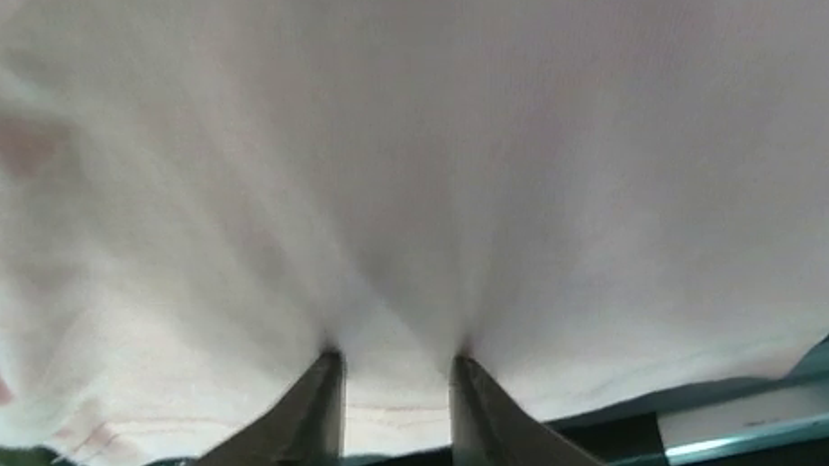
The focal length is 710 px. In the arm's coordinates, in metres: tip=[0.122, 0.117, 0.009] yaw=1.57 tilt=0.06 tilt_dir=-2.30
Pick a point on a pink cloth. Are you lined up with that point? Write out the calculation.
Pink cloth: at (602, 117)
Where the gripper would land: (395, 364)
Offset right in the picture ≈ 0.032 m
Offset up in the picture ≈ 0.062 m
Picture right, in the arm's axes = (cos(yaw), sin(yaw)) = (cos(1.57), sin(1.57)) = (0.001, 1.000)
Picture up, in the arm's axes = (-sin(yaw), cos(yaw)) = (-1.000, 0.001)
Move = offset right × picture right + offset up × picture up = 0.032 × (0.001, 1.000) + 0.062 × (-1.000, 0.001) = (-0.062, 0.032) m
Target = tip + move = (0.122, 0.117) + (-0.062, 0.032) = (0.060, 0.149) m
Distance to move = √((-0.062)² + 0.032²) = 0.070 m
Lined up (within 0.02 m)? 0.070 ≥ 0.02, so no
